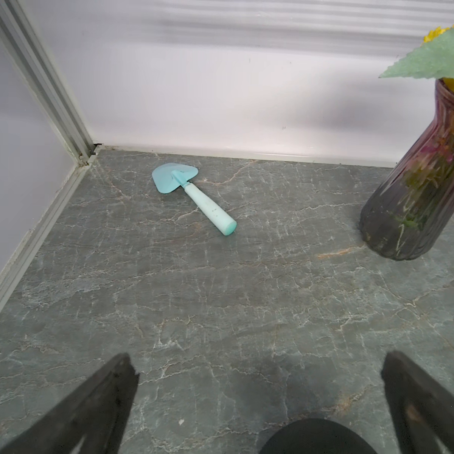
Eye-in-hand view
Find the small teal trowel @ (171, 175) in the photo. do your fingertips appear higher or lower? Lower
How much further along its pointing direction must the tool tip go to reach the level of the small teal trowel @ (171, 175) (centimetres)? Roughly 35 cm
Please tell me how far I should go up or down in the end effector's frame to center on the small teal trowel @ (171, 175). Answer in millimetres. Down: 37 mm
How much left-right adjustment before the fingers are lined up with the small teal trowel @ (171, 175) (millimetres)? Left: 137 mm
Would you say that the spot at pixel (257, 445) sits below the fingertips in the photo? Yes
